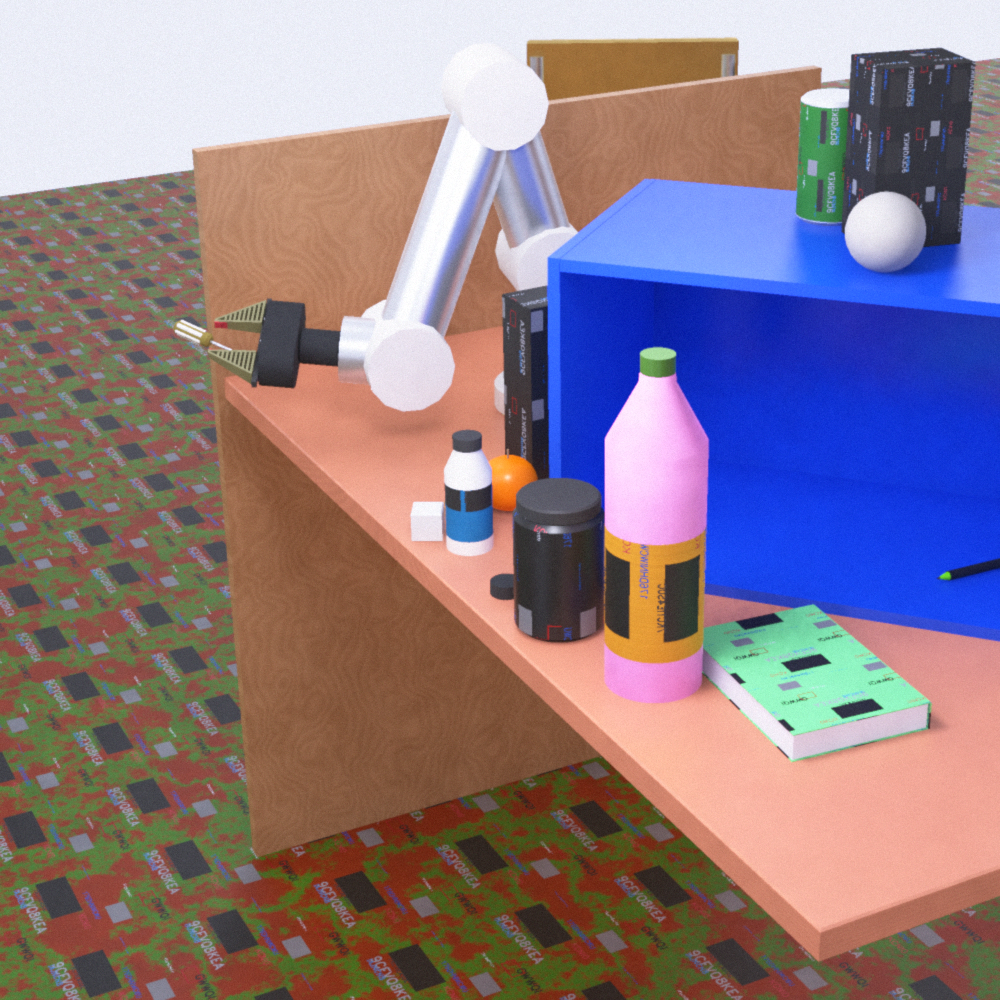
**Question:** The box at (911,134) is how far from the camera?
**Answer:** The box at (911,134) sits about 1.76 m away.

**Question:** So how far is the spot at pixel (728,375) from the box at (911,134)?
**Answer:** 0.42 m

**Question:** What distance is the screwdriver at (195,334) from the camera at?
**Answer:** 2.20 m from the camera.

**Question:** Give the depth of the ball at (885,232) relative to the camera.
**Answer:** Around 1.70 m.

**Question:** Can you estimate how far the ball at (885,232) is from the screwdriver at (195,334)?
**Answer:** Straight line: 0.86 m.

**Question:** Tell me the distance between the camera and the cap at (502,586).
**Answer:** I'd say 1.87 m.

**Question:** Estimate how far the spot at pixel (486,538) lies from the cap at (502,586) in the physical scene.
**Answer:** Estimated: 0.11 m.

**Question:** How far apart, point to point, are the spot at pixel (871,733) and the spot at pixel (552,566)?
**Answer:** It comes to 0.33 m.

